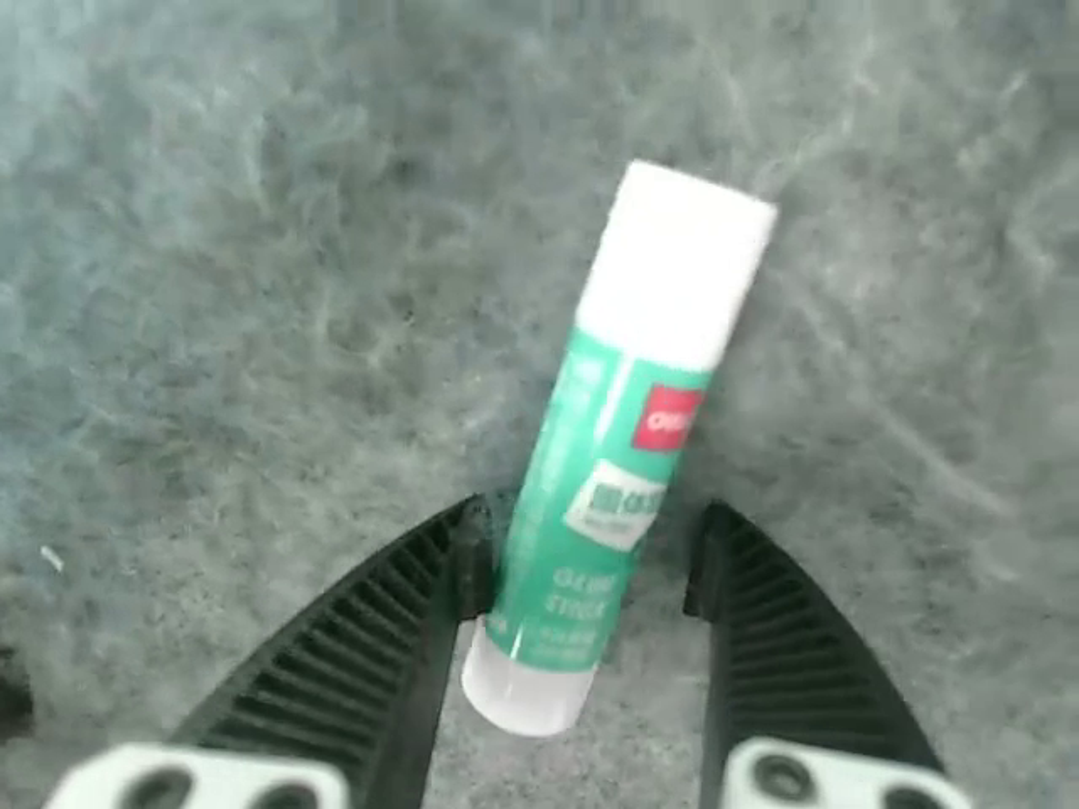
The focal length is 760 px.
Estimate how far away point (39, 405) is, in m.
0.14
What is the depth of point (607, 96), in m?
0.12
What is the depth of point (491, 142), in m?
0.12
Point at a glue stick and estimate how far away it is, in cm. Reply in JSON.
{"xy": [649, 371], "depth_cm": 11.4}
